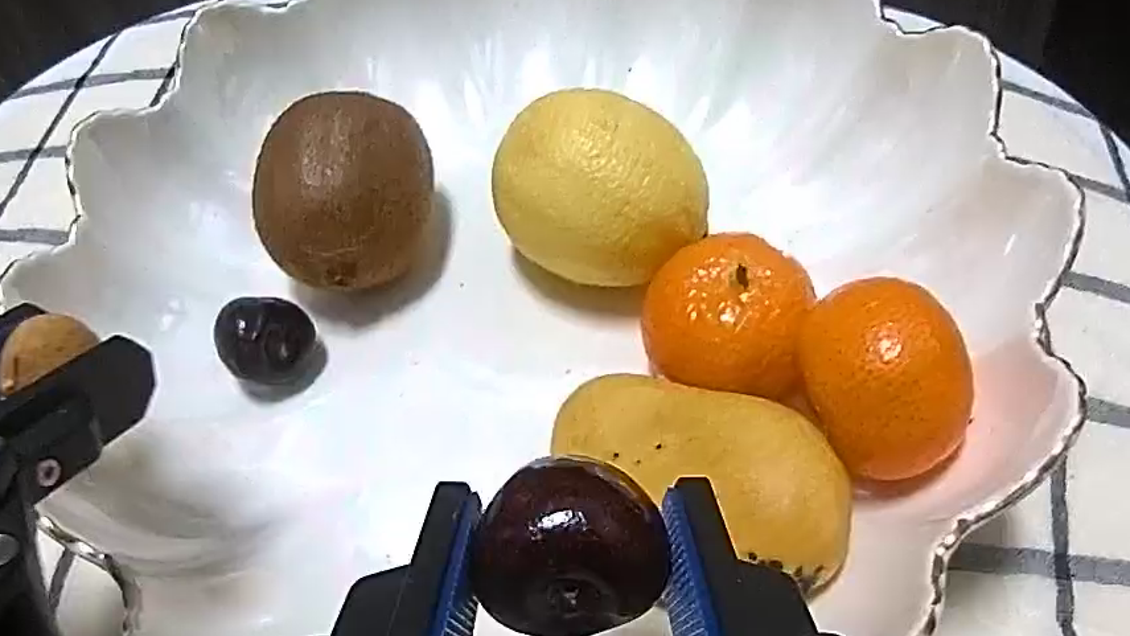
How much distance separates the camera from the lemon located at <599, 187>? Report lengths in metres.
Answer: 0.210
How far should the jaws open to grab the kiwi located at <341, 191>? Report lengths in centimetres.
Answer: 5.4
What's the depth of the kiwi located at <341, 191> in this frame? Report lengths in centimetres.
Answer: 22.0
